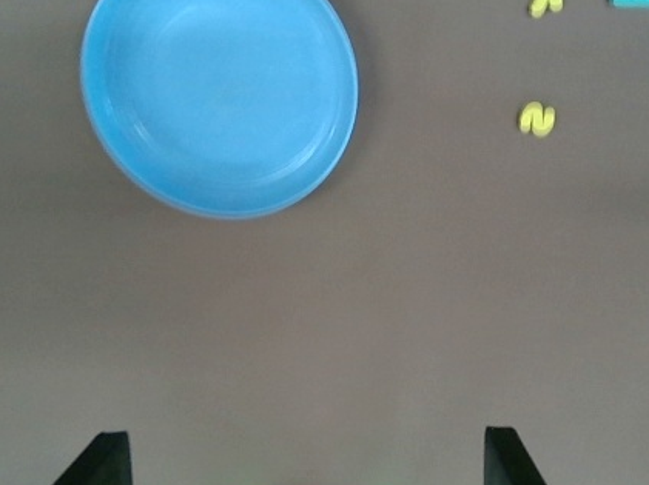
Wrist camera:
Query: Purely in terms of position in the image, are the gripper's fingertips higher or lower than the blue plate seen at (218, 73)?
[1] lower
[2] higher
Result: [1] lower
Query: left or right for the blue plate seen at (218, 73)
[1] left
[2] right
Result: [1] left
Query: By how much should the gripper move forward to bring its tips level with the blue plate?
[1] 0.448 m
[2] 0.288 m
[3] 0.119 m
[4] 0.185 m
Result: [2] 0.288 m
